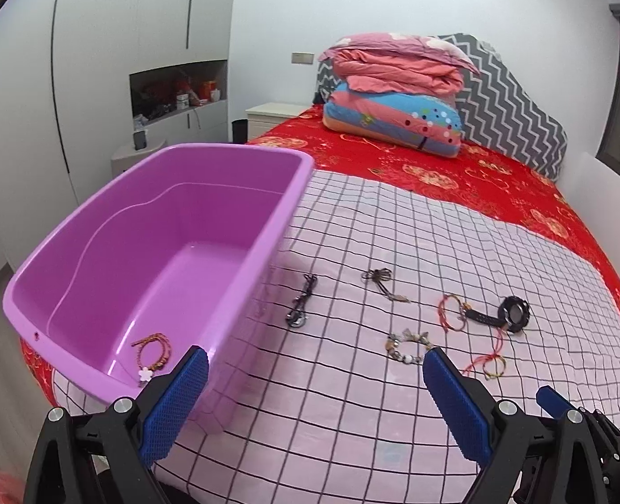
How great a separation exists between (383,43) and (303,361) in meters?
1.274

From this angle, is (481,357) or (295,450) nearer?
(295,450)

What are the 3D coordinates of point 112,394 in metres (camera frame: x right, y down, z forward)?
(-0.107, 0.073, 0.103)

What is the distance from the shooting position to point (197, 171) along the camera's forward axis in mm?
403

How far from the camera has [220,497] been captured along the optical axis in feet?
0.620

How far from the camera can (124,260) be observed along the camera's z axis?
0.322 meters

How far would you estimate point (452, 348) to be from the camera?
358 millimetres

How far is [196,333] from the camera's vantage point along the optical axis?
34.1 cm

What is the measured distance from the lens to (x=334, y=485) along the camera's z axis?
0.685 feet

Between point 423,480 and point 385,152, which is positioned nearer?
point 423,480

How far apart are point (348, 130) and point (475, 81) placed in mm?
1036

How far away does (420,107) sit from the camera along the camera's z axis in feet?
3.211

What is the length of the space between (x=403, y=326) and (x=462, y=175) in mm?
907

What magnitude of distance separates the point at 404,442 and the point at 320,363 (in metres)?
0.147

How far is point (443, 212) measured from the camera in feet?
2.241

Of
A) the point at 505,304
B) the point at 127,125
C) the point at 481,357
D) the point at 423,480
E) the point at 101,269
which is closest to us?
the point at 423,480

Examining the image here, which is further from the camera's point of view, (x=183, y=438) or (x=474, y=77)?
(x=474, y=77)

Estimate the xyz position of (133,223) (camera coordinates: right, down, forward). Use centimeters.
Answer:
(-25.3, -4.5, 33.4)

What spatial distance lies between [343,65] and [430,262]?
3.163 feet

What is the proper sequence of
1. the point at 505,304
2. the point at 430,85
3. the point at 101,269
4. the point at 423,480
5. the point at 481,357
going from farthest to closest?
the point at 430,85, the point at 505,304, the point at 481,357, the point at 101,269, the point at 423,480

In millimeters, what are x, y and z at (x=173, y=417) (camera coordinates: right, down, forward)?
(-46, 54, 71)

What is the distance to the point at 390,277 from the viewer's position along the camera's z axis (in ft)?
1.515

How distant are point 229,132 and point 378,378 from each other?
2.496 m
